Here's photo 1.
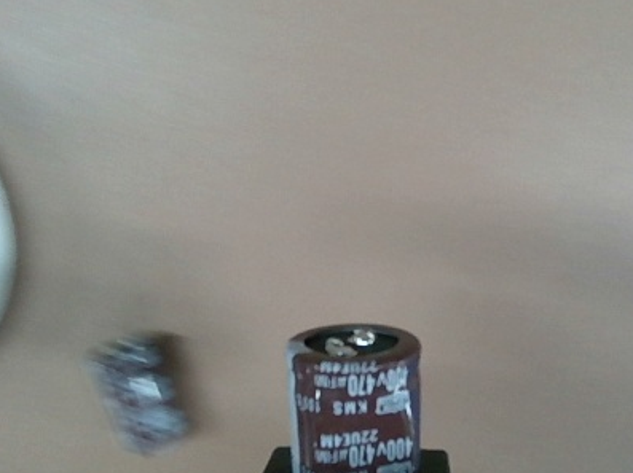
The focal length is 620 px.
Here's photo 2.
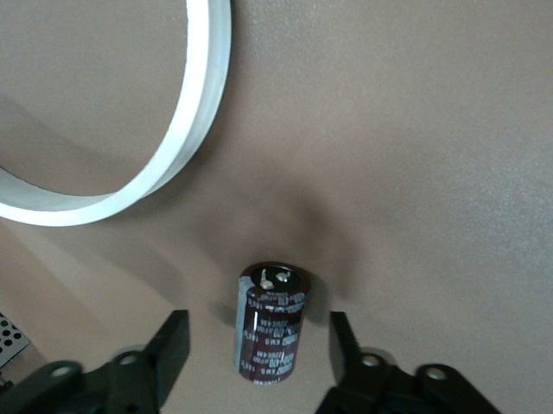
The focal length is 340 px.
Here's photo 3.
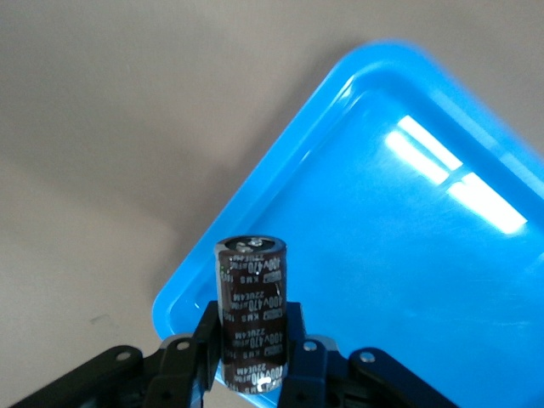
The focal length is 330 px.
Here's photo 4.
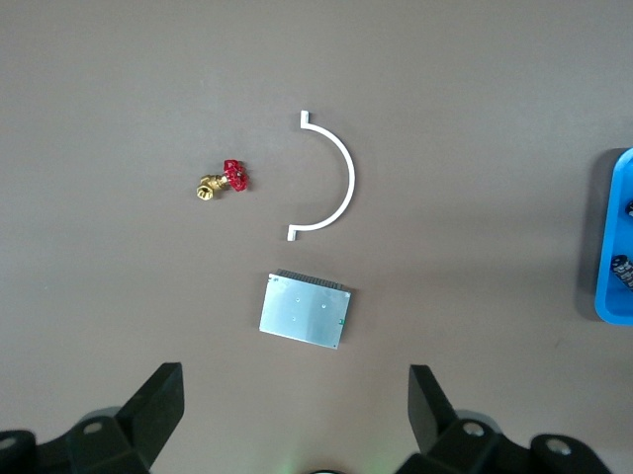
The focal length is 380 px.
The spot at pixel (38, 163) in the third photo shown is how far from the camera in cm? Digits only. 24.7
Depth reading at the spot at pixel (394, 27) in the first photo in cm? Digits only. 27.3
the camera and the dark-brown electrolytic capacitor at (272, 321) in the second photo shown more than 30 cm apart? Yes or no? no
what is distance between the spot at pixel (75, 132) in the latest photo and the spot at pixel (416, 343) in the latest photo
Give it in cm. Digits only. 65.8
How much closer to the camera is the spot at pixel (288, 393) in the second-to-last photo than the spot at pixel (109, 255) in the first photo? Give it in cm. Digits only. 20.8
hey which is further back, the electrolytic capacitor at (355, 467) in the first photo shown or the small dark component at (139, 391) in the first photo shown small dark component
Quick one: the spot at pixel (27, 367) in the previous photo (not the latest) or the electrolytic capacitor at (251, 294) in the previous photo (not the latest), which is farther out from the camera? spot at pixel (27, 367) in the previous photo (not the latest)
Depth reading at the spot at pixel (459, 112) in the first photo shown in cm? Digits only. 27.6
